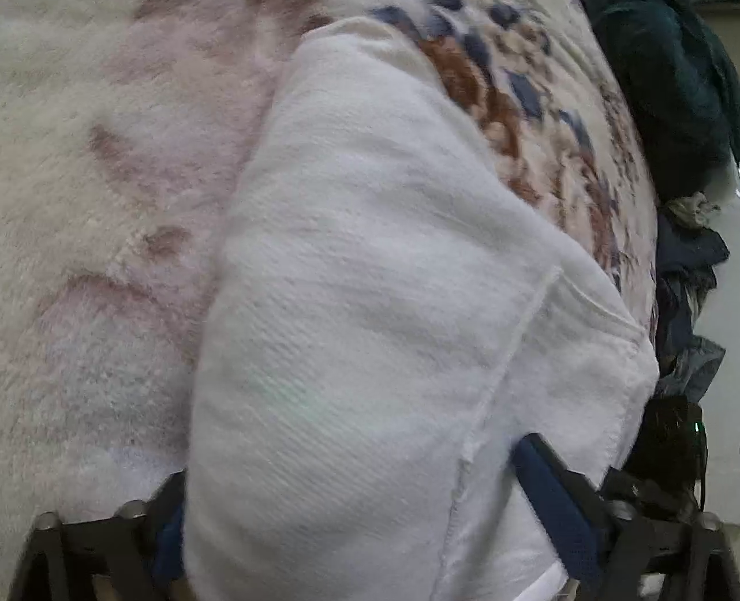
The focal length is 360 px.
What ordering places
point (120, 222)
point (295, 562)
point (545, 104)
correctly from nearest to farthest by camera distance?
point (295, 562)
point (120, 222)
point (545, 104)

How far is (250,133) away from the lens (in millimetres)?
100

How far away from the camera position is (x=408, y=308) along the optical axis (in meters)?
0.07

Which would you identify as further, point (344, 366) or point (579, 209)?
point (579, 209)

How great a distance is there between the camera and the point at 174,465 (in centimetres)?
8.0

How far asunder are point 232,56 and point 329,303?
0.329ft

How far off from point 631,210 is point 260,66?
0.51m

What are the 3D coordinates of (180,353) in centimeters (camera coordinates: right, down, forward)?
(-5.1, 1.3, 8.5)

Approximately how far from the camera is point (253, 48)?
0.10 m

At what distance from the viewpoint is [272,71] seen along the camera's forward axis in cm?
10.5

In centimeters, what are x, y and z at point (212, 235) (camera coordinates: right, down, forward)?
(-4.4, -1.9, 9.2)

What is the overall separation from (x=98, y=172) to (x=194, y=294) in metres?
0.05

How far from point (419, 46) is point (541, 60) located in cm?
18.8

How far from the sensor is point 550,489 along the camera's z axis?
0.270ft

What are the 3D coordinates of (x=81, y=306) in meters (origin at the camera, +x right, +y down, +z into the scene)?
(-0.073, -0.001, 0.068)

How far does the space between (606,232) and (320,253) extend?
0.36 meters

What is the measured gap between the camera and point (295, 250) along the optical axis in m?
0.07

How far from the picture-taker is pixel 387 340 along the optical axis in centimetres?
7.1

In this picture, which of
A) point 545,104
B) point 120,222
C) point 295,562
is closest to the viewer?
point 295,562

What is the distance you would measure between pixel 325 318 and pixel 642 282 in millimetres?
567

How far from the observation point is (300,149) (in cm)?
7.7

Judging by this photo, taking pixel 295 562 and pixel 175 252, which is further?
pixel 175 252
